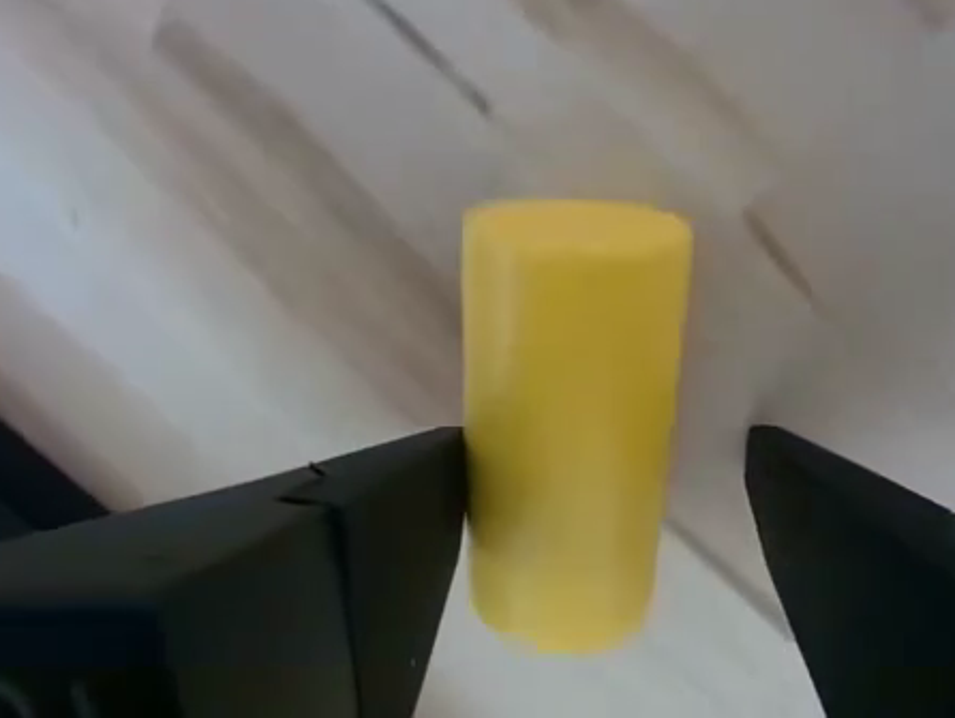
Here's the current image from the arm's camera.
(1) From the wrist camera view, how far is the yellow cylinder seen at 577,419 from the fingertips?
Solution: 1.9 centimetres
